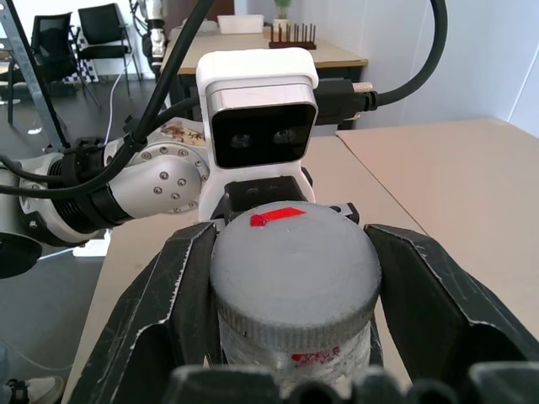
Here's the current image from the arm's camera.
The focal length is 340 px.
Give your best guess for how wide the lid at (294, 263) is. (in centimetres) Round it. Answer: It's about 4 centimetres across.
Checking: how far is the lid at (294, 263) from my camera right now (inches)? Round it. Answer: The depth is 3 inches.
